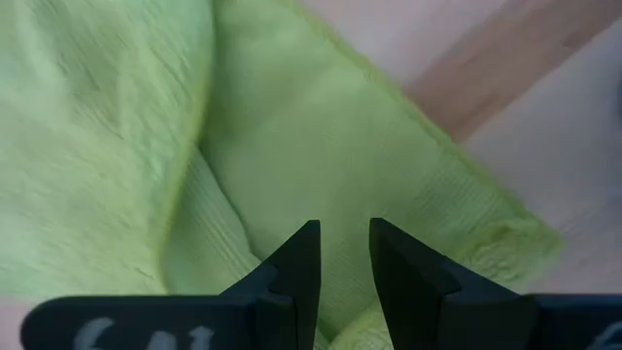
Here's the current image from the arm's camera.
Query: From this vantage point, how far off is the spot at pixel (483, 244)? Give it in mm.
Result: About 108 mm
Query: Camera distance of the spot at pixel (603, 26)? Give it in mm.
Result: About 96 mm
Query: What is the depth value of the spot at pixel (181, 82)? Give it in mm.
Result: About 120 mm
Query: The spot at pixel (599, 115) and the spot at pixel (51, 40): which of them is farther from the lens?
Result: The spot at pixel (51, 40)
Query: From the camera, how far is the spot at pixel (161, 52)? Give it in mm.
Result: About 121 mm
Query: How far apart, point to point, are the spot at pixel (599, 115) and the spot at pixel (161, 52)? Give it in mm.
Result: About 154 mm
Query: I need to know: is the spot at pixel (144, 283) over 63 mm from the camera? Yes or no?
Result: Yes
